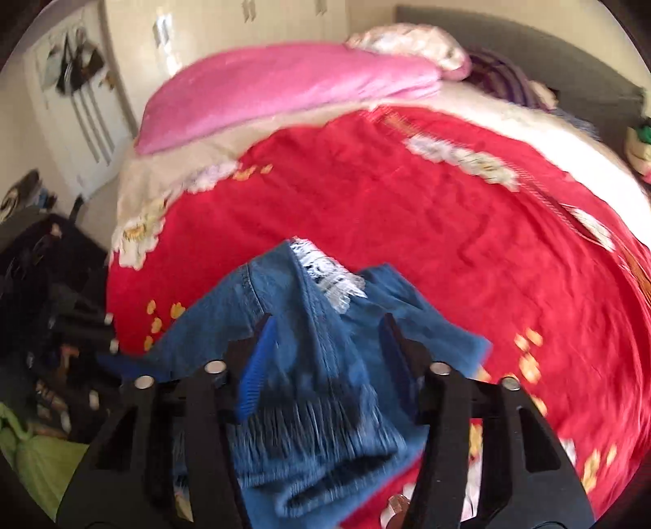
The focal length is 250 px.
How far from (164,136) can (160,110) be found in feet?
0.375

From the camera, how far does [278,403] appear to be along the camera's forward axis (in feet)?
0.380

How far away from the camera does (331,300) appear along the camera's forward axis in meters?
0.168

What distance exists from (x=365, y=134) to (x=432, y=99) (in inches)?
21.66

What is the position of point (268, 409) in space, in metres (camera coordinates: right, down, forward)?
(-0.030, 0.079, 0.113)

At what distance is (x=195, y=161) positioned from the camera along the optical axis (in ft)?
1.504

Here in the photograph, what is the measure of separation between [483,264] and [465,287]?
1.47 inches

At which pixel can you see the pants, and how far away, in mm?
[309,326], 145 mm

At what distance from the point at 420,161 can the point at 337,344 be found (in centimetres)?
30.0

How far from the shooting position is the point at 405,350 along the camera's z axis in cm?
8.5

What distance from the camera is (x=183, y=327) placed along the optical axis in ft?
0.509

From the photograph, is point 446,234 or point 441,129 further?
point 441,129

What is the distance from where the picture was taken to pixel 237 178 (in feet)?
1.159

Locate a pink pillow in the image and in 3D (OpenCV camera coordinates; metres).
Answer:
[285, 90], at (-0.108, -0.459, 0.558)

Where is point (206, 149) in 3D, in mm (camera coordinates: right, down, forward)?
(-274, -255, 493)

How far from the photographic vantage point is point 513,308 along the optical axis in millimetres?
177

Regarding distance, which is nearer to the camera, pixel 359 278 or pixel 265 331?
pixel 265 331

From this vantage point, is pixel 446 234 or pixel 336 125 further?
pixel 336 125

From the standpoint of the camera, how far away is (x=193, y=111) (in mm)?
522
